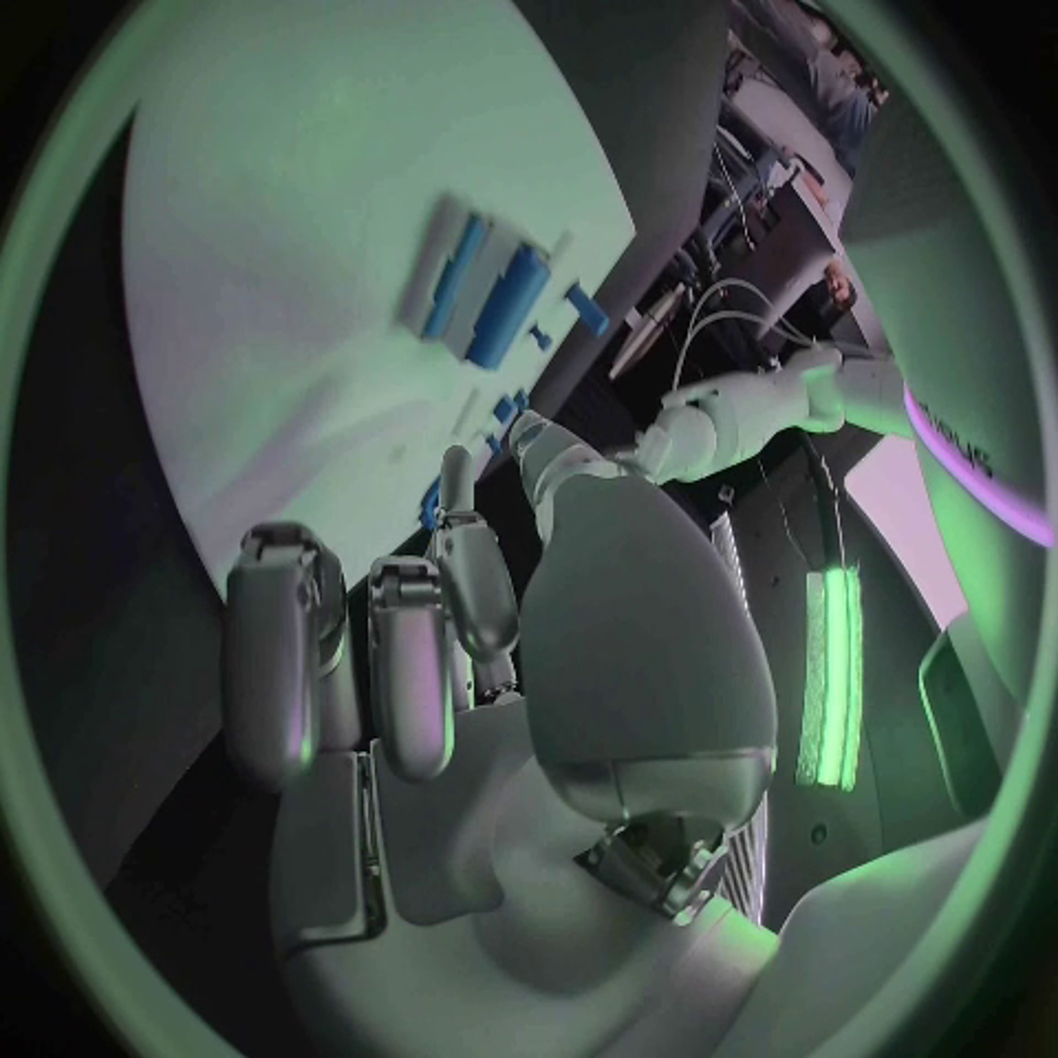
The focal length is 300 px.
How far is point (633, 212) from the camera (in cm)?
22.2
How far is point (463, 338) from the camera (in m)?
0.148
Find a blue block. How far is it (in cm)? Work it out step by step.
Location: (512, 298)
Opposite edges: (476, 362), (538, 253)
Span in the image = sqrt((538 - 476)**2 + (362 - 253)**2) = 125 px
Actual span ~ 5.9 cm
Depth = focal length * actual span / span in the image = 300 * 5.9 / 125 = 14.2 cm
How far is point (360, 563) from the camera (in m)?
0.296
